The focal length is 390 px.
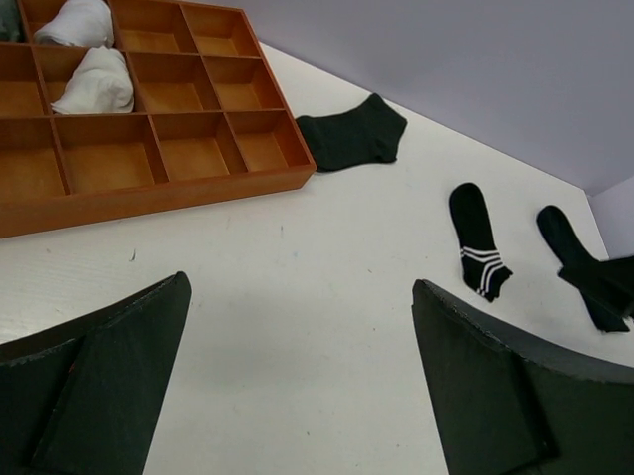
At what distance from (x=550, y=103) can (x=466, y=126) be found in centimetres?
14.1

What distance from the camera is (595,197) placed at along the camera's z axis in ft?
2.978

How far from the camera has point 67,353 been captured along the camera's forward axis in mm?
77

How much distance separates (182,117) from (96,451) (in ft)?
1.298

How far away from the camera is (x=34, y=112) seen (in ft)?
1.269

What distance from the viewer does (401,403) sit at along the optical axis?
0.441 meters

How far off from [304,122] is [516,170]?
1.593 feet

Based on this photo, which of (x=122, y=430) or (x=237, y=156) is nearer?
(x=122, y=430)

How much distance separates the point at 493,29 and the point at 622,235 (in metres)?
0.566

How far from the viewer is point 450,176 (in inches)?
26.51

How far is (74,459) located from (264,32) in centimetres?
62.4

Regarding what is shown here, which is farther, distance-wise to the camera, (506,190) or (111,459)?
(506,190)

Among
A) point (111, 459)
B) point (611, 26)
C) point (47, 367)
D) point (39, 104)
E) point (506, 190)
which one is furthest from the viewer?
point (506, 190)

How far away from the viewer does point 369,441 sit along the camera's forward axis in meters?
0.404

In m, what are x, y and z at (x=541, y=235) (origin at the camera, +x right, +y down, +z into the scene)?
(0.421, -0.005, 0.729)

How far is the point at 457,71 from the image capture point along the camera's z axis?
2.088 ft

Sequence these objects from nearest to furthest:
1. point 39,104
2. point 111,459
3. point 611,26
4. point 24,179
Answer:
point 111,459 → point 24,179 → point 39,104 → point 611,26

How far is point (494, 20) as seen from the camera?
0.559 m

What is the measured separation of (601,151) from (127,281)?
890 mm

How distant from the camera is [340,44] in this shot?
0.602 meters

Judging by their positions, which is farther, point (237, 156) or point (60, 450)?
point (237, 156)

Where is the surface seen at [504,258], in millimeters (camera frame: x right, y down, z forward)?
(310, 36, 643)

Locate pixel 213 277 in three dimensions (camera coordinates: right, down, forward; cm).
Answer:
(-10.7, 4.2, 40.3)
